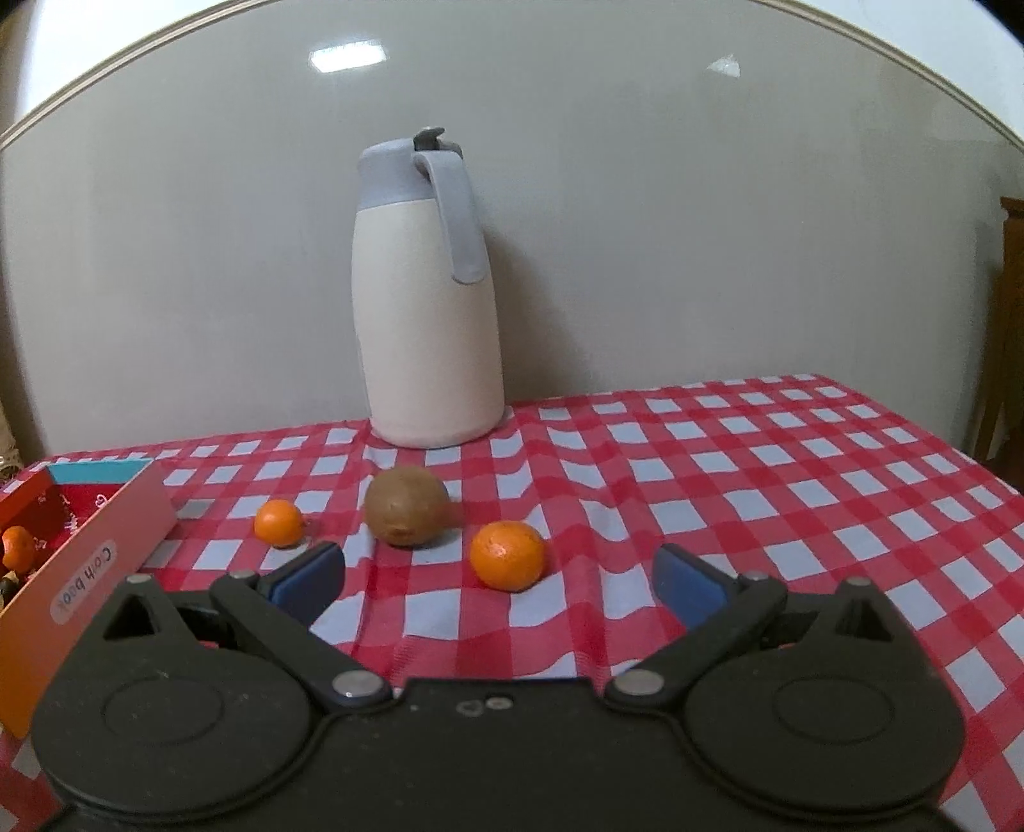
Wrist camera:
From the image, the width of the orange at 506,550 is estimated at 3.7 centimetres.
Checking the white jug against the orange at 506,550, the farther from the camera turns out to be the white jug.
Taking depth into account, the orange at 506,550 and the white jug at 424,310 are 20.7 centimetres apart.
